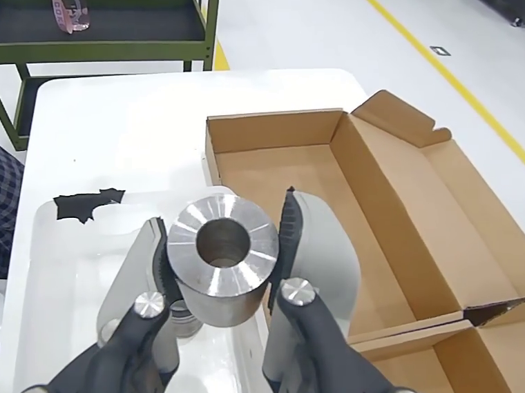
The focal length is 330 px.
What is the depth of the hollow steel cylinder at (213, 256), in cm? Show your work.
Physical span ≈ 3.7 cm
Edge pixels: (167, 239), (269, 277)
Span in the image = √((269 - 167)² + (277 - 239)²) = 109 px
Distance = focal length · physical span / span in the image = 330 · 3.7 / 109 = 11.2 cm
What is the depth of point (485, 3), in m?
2.68
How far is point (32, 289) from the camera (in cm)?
29.3
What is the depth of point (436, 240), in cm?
38.0
